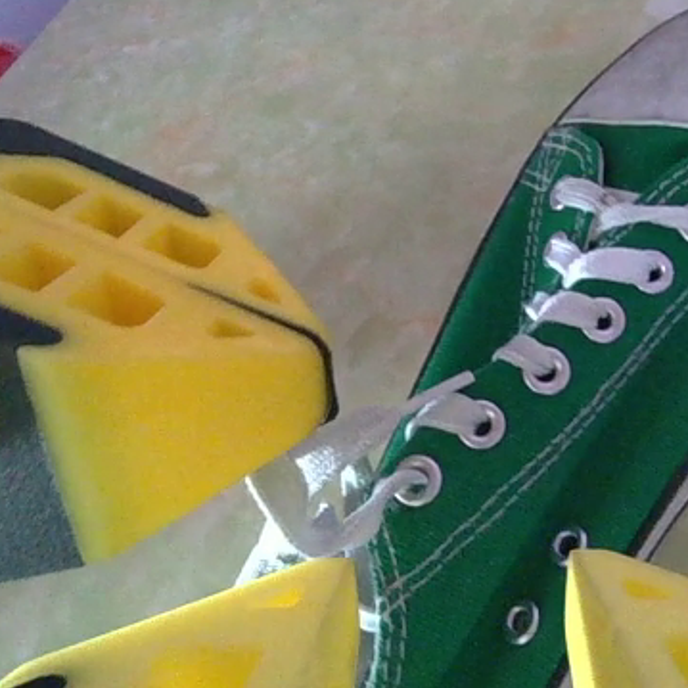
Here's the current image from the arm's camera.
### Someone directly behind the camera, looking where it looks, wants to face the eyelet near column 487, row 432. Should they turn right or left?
Right

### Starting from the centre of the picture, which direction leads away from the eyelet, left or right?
Left

